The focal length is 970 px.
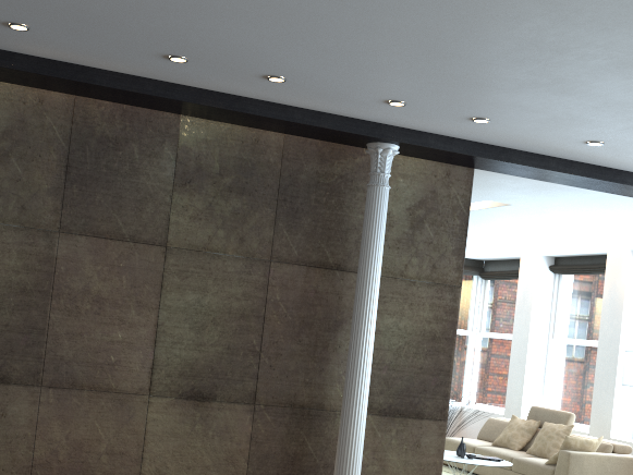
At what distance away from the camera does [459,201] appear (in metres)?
7.35

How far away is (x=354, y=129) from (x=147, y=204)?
4.82 ft

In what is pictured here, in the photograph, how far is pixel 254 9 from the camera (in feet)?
14.9

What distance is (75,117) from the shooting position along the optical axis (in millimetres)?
6243

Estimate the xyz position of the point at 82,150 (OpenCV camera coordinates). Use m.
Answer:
(-1.53, -0.57, 6.25)

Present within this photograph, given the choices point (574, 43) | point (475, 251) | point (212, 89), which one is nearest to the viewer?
point (574, 43)

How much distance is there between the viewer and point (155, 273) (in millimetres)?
6397

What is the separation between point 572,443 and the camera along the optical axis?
34.5 feet

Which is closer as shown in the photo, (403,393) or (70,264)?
(70,264)

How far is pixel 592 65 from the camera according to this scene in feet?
16.2

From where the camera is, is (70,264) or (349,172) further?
(349,172)

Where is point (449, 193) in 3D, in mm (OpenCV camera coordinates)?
(982, -323, 7318)

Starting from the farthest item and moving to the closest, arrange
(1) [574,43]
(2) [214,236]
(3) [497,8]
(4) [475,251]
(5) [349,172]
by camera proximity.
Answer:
(4) [475,251] → (5) [349,172] → (2) [214,236] → (1) [574,43] → (3) [497,8]

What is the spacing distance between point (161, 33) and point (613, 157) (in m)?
3.51

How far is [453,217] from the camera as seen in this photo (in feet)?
24.0

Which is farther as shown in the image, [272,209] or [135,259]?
[272,209]

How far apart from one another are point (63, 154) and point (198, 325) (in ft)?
4.73

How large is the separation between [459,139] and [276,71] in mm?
1798

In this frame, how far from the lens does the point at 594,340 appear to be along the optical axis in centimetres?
1311

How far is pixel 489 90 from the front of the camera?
18.3 ft

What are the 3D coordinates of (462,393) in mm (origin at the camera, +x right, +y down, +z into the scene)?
(2321, 2497, 15496)

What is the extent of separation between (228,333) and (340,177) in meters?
1.39

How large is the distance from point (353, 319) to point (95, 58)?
8.13ft
